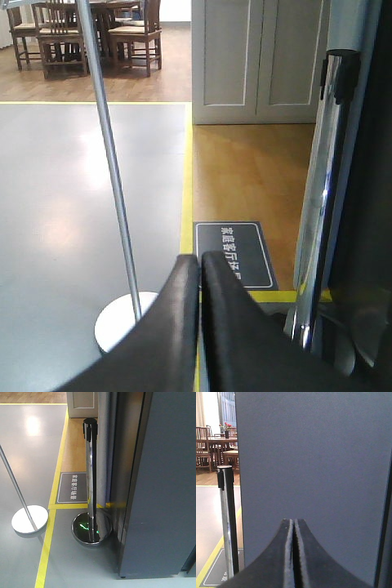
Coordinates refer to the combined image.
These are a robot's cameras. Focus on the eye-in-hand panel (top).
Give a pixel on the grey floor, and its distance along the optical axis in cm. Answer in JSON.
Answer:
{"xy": [29, 204], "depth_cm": 204.0}

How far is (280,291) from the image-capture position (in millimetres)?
1460

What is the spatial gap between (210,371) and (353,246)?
3.888ft

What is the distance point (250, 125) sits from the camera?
300.9 cm

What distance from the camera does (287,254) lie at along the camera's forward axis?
5.397 ft

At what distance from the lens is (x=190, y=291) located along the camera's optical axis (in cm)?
9.3

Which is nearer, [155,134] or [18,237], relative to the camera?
[18,237]

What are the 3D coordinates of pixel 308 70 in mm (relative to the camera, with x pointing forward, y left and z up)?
(2861, -805, 907)

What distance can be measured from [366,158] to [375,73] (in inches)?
8.70

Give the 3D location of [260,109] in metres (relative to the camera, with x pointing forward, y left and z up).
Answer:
(2.998, -0.480, 0.648)

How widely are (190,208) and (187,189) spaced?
0.687 feet

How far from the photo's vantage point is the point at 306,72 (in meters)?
2.871

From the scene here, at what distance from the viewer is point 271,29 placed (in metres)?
2.698

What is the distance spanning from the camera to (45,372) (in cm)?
117.2

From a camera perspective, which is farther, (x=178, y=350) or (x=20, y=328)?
(x=20, y=328)

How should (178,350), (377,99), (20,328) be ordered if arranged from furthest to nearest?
(20,328), (377,99), (178,350)

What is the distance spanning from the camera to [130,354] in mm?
70

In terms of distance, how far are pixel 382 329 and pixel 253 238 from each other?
774 mm
